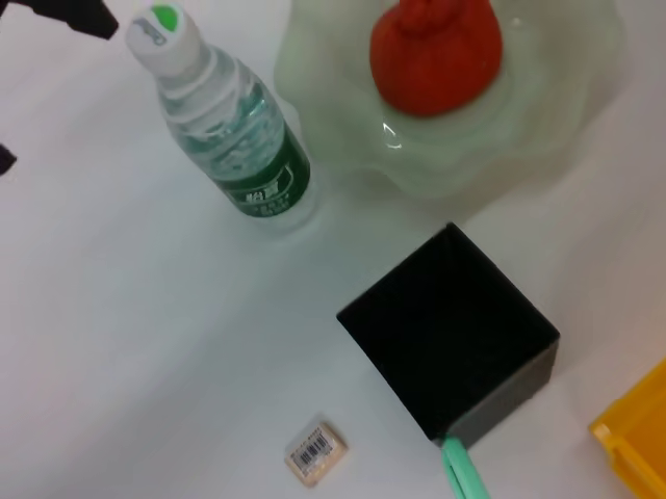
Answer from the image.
Query: Looking at this photo, what's the depth of point (620, 452) (centimetres)? Round it. Reply in plain English.
Result: From the viewpoint of this photo, point (620, 452) is 29 centimeters away.
Query: Is it point (543, 199) or point (18, 207) that's farther from the camera? Reply in plain English.
Result: Ranking point (543, 199) and point (18, 207) by depth, the farther comes out as point (18, 207).
Query: what is distance of point (300, 287) to the camera
I need it in centimetres. Round it. Reply in plain English.
Result: The estimated depth of point (300, 287) from the camera is 42 centimeters.
